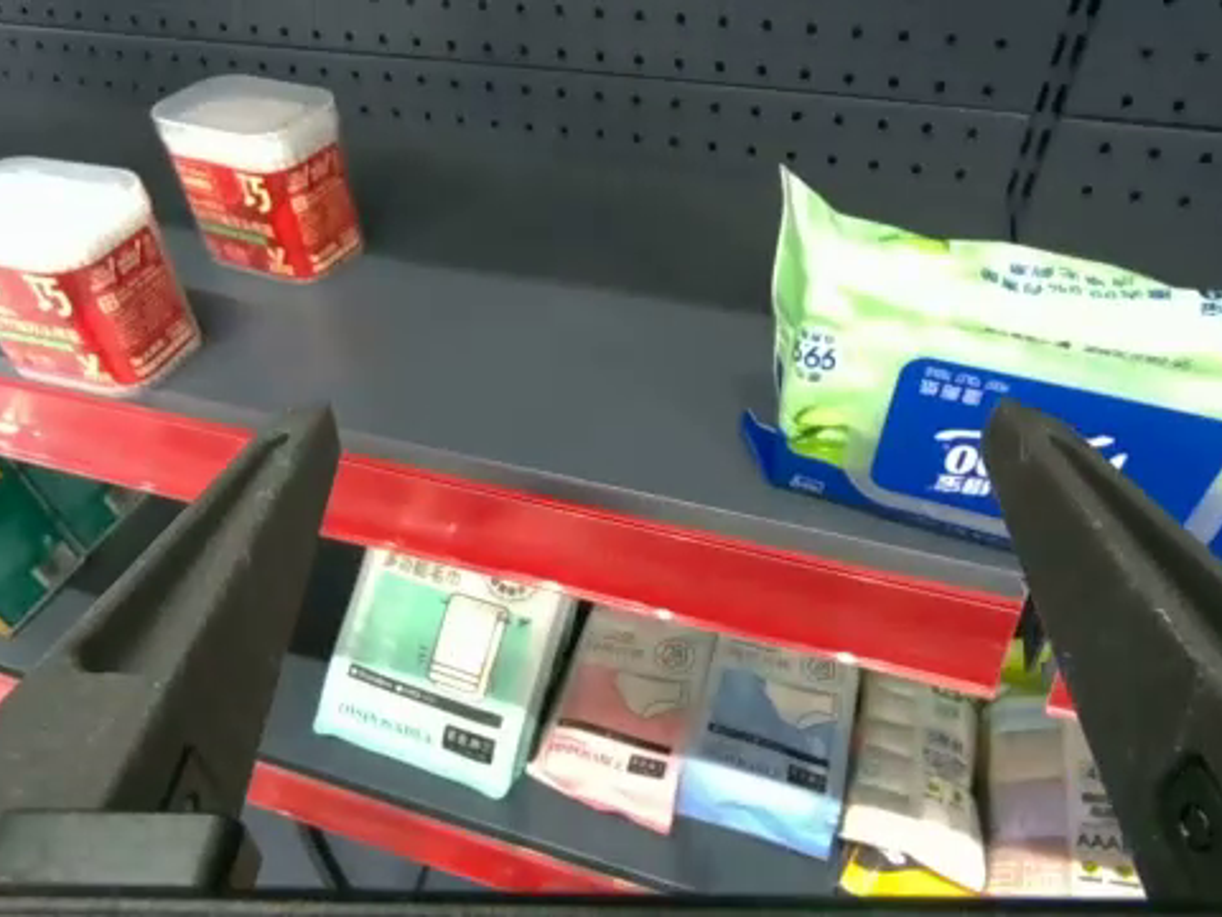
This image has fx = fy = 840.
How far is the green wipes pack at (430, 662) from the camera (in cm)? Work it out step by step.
Actual span ≈ 17.8 cm
Edge pixels: (343, 633), (543, 700)
Span in the image = √((543 − 343)² + (700 − 633)²) = 211 px
Distance = focal length × actual span / span in the image = 840 × 17.8 / 211 = 70.9 cm
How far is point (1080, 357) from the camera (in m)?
0.243
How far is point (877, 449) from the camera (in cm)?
28.7
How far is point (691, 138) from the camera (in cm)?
52.3
